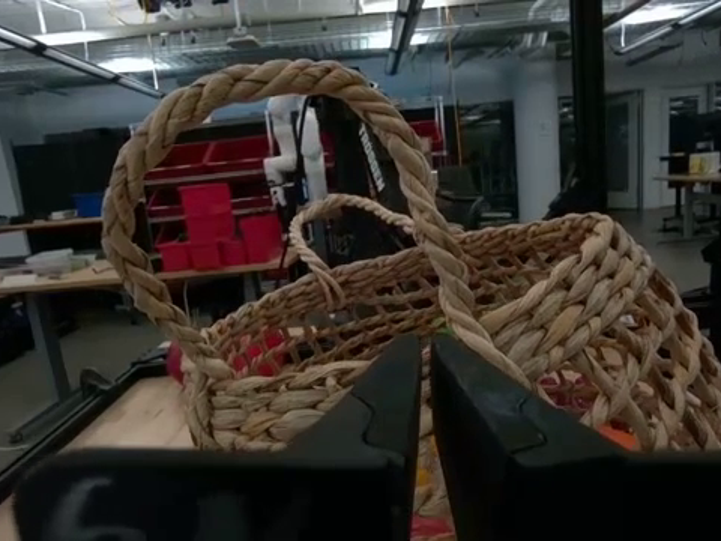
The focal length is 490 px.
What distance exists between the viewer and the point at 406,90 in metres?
4.90

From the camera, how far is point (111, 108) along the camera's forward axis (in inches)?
196.24

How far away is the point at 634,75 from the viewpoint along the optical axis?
480.5cm

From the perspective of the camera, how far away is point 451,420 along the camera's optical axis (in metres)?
0.09

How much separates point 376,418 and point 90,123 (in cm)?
581.4

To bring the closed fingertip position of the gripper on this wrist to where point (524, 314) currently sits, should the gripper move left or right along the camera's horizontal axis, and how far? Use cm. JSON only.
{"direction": "right", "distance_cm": 3.4}

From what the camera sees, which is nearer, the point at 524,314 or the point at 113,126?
the point at 524,314

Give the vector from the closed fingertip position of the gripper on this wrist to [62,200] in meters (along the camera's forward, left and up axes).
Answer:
(4.785, 2.924, 0.702)

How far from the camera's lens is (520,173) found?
491.8 centimetres

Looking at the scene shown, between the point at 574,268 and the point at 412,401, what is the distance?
0.10 metres

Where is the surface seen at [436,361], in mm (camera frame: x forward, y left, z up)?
(94, -15, -18)

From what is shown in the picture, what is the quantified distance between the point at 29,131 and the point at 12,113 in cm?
22.4

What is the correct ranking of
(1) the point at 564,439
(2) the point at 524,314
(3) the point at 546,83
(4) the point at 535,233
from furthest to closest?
(3) the point at 546,83
(4) the point at 535,233
(2) the point at 524,314
(1) the point at 564,439

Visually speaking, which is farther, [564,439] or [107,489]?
[564,439]

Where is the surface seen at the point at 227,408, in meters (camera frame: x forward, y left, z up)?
(0.161, 0.043, -0.045)

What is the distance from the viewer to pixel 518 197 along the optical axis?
16.283 feet

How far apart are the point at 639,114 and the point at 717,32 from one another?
104.1 cm

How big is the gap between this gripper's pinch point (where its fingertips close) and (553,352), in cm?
4.5

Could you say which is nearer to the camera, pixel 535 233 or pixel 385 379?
pixel 385 379

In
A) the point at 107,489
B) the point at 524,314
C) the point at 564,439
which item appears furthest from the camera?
the point at 524,314

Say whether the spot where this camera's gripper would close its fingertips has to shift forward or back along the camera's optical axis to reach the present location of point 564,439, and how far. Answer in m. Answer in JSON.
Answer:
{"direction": "back", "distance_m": 0.049}

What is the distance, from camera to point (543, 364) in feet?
0.43

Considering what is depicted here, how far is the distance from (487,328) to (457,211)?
518 mm

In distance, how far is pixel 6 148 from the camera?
16.185 feet

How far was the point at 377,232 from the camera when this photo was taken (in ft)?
2.36

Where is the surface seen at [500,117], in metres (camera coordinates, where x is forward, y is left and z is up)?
(4.892, -1.438, 1.555)

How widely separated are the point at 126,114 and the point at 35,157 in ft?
3.15
